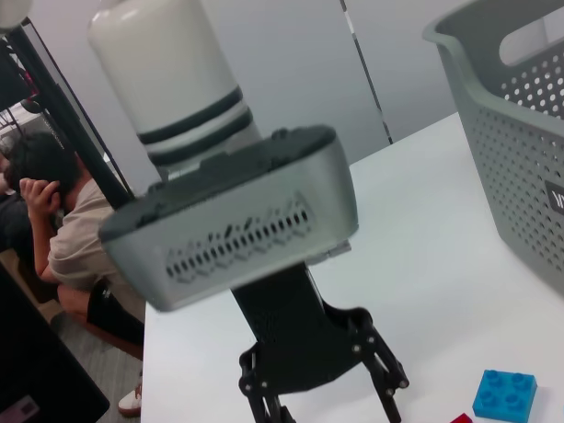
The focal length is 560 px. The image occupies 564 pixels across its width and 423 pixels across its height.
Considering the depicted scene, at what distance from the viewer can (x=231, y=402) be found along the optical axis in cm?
45.8

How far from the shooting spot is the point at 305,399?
42.7cm

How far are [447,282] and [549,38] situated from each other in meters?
0.494

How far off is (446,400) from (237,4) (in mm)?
576

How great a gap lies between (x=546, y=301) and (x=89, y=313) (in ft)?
4.187

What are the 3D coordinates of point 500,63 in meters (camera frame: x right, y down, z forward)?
(0.178, -0.121, 0.459)

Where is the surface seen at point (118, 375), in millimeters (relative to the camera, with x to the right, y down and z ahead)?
(-550, 552, 1887)

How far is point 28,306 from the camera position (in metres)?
0.610

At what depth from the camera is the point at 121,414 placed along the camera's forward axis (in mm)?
1677

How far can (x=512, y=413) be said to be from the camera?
33.6cm

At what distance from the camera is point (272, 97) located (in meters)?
0.810

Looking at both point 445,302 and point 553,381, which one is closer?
point 553,381

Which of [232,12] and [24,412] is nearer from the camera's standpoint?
[24,412]

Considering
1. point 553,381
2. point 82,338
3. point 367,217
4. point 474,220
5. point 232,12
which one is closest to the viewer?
point 553,381

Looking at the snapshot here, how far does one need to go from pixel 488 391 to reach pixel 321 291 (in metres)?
0.207

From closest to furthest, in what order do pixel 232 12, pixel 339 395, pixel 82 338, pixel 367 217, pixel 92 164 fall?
pixel 339 395, pixel 367 217, pixel 232 12, pixel 92 164, pixel 82 338

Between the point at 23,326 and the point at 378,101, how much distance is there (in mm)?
558

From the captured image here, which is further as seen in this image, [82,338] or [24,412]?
[82,338]

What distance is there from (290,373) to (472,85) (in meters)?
0.220

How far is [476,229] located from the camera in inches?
20.24

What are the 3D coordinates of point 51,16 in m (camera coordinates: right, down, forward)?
(-0.303, -0.258, 0.743)

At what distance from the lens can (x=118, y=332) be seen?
1.488 m

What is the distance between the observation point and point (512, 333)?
0.398 metres
